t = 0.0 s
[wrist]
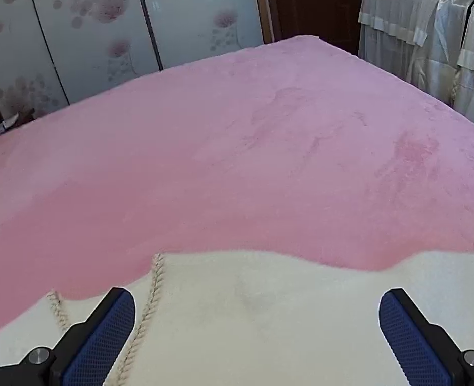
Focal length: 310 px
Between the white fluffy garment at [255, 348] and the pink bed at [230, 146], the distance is 42.0 cm.
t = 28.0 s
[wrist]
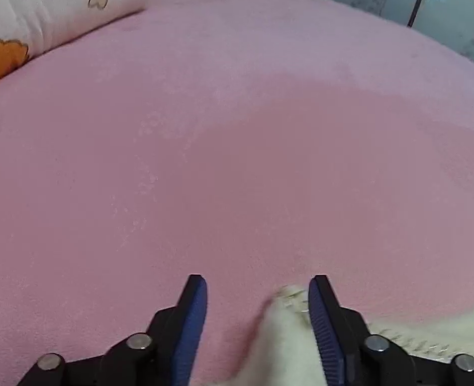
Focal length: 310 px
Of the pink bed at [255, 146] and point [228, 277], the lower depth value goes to point [228, 277].
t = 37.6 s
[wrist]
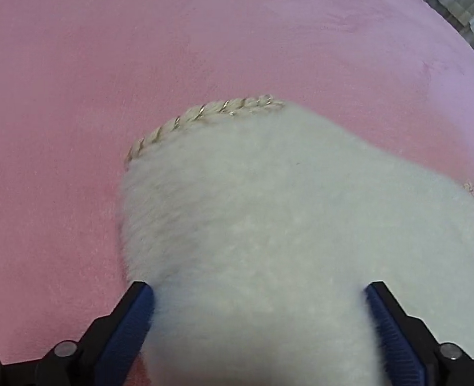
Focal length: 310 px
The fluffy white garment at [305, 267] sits 11.7 cm from the camera.
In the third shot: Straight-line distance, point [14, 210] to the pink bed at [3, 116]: 8.5 cm.
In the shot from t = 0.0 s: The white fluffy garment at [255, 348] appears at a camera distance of 27.5 cm.
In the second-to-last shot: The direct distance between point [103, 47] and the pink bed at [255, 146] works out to 32.2 cm.
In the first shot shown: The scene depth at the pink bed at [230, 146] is 61.6 cm.
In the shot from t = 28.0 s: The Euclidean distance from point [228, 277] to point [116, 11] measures 54.9 cm.
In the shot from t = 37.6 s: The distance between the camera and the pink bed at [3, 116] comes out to 17.5 cm.
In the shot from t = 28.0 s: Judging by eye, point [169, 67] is 37.1 cm from the camera.
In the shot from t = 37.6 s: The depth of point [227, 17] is 30.1 cm.
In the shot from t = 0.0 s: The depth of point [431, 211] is 36.6 cm.
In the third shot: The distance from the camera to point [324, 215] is 13.7 cm.
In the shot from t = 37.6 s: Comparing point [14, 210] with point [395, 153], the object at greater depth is point [395, 153].
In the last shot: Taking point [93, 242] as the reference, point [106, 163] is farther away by 2.5 cm.
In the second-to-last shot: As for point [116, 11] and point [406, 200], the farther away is point [116, 11].
